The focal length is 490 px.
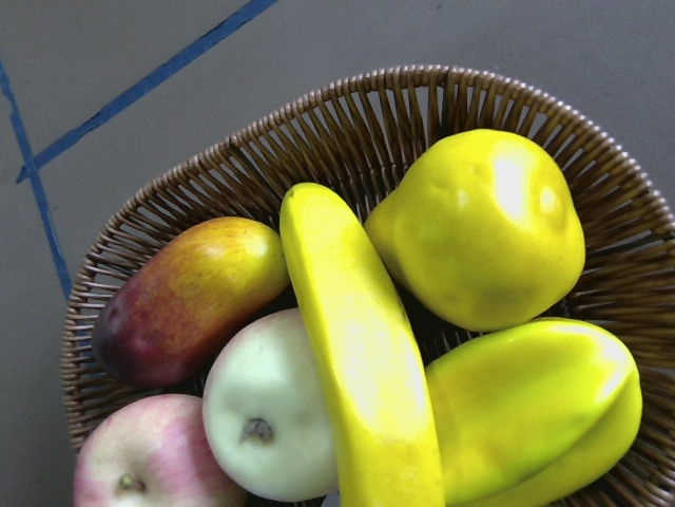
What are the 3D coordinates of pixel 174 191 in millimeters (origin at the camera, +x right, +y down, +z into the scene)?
(-85, -31, 254)

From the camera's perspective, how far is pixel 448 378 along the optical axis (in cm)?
17.9

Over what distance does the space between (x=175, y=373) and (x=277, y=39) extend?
191 mm

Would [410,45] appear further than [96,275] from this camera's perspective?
No

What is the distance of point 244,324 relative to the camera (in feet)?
0.79

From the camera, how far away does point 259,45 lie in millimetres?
284

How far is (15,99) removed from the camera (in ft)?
1.17

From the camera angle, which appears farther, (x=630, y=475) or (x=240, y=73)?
(x=240, y=73)

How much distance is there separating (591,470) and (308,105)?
184 mm

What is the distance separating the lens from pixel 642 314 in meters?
0.19

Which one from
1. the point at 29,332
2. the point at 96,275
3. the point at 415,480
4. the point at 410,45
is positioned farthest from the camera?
the point at 29,332

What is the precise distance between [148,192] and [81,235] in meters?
0.11

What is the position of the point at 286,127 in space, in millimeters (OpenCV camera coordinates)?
(-25, -60, 235)

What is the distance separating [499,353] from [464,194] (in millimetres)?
58

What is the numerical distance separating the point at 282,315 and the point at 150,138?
0.557 ft

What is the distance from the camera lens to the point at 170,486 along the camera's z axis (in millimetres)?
209

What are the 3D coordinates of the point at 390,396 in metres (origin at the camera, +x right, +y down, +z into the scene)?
(0.017, 0.048, 0.162)

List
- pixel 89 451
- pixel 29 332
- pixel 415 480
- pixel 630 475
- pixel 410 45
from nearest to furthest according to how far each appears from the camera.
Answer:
pixel 415 480 < pixel 630 475 < pixel 89 451 < pixel 410 45 < pixel 29 332

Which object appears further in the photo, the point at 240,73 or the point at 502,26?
the point at 240,73

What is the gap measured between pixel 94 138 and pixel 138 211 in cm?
10.1

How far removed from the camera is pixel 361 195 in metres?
0.25

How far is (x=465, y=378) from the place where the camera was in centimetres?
17.7

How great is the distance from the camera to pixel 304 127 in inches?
9.07
